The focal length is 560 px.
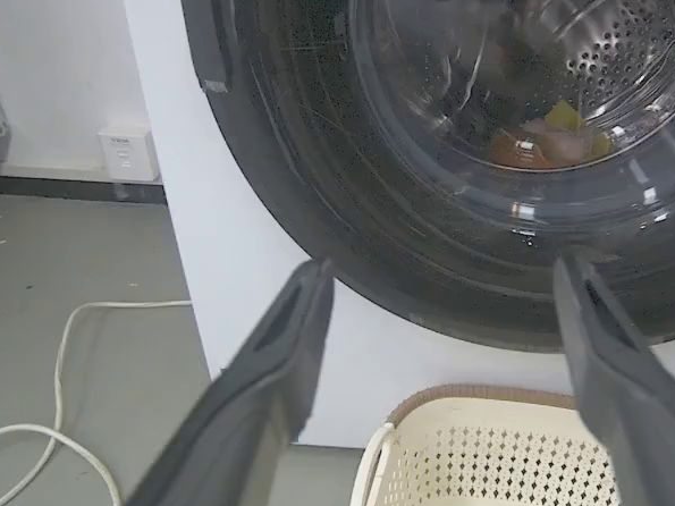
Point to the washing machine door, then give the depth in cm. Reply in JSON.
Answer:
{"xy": [600, 72], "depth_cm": 38.2}

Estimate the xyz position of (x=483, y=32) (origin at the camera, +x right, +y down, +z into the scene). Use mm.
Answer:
(105, -160, 387)

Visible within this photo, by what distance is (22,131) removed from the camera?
3.849 feet

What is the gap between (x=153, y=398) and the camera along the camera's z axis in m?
0.761

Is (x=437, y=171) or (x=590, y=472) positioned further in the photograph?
(x=590, y=472)

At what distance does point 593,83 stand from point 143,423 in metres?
0.637

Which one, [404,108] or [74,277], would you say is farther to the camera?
[74,277]

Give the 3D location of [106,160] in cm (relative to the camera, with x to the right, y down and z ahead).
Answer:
(-43.1, -17.5, 114.7)

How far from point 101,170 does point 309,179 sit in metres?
0.899

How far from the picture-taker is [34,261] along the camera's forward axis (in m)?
1.053

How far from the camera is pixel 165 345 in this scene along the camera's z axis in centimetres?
84.3

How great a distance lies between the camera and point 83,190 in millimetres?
1220

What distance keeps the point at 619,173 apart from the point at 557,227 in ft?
0.219

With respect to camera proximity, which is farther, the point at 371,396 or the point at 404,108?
the point at 371,396

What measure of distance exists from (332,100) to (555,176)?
0.189 metres

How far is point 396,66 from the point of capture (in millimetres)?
406

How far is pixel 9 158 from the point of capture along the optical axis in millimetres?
1216

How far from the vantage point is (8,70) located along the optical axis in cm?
110.3
